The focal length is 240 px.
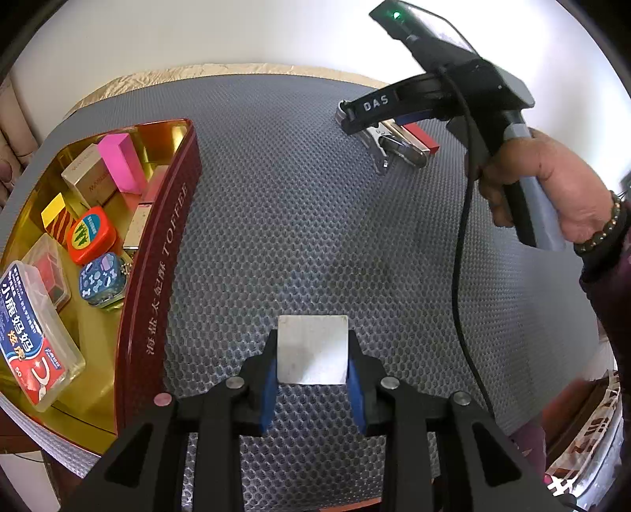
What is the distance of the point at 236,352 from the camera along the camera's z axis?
149 millimetres

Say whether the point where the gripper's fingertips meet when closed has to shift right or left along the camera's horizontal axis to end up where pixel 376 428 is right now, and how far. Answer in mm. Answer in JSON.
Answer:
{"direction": "right", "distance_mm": 20}

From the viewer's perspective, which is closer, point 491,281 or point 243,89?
point 491,281

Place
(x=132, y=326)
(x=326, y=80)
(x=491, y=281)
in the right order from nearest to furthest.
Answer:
(x=132, y=326) → (x=491, y=281) → (x=326, y=80)

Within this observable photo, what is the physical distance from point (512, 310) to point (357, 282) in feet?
0.65

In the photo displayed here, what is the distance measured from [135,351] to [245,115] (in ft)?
0.92

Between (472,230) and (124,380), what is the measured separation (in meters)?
0.33

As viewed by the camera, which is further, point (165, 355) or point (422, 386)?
point (422, 386)

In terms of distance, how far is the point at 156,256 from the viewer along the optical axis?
0.415 feet

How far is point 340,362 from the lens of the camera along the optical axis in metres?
0.10

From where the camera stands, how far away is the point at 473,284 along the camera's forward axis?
20.6 centimetres

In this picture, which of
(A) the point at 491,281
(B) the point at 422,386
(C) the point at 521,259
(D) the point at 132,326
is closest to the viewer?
(D) the point at 132,326

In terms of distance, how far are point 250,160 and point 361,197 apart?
0.12 m

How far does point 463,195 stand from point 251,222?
0.861 feet

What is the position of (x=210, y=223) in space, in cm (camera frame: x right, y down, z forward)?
(-8.3, -4.0, 18.1)

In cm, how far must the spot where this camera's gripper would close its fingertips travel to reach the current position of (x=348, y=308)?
5.3

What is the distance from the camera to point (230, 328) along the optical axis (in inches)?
6.05

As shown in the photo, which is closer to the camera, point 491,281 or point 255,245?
point 255,245

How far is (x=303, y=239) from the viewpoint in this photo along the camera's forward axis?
0.19 metres

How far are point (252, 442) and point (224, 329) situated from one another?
8.0 centimetres

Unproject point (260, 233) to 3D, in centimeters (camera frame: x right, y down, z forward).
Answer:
(-4.1, -3.1, 18.7)

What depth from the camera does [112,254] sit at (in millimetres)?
122

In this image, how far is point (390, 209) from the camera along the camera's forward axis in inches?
8.68

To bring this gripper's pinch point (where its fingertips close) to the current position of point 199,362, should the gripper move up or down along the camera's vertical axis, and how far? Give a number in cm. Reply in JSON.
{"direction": "down", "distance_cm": 2.5}

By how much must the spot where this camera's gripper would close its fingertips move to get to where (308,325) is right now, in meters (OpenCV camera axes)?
(-0.002, -0.012, -0.027)

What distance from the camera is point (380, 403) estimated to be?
7.0 centimetres

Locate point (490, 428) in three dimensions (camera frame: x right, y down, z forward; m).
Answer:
(0.053, 0.047, 0.046)
